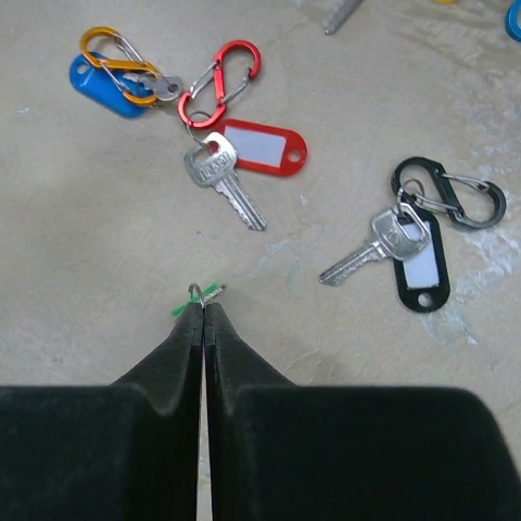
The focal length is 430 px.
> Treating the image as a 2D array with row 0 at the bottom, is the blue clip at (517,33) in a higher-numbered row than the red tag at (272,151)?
yes
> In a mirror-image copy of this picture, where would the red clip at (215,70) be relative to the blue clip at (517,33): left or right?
right
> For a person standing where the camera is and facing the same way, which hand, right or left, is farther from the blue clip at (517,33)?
left
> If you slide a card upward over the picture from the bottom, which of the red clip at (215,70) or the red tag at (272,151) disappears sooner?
the red tag
